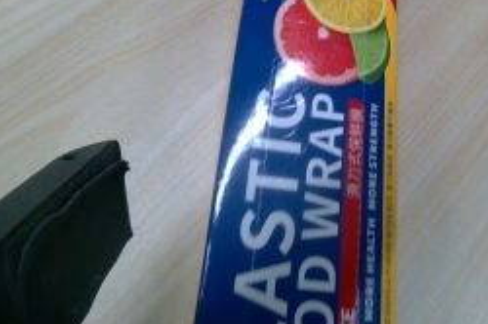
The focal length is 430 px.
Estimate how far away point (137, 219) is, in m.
0.153
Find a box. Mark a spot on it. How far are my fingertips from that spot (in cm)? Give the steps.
Where the fingertips would meet: pixel (317, 157), depth ~ 11.4 cm
Box: pixel (297, 297), depth ~ 10.4 cm
Ahead = object depth - fingertip depth = 10.4 - 11.4 = -1.0 cm
Right of the fingertips ~ -0.6 cm
Down from the fingertips ~ 3.4 cm
Total distance = sqrt(ahead**2 + right**2 + down**2) = sqrt((-1.0)**2 + (-0.6)**2 + 3.4**2) = 3.6 cm
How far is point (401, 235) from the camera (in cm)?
17.0
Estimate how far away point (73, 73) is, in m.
0.166
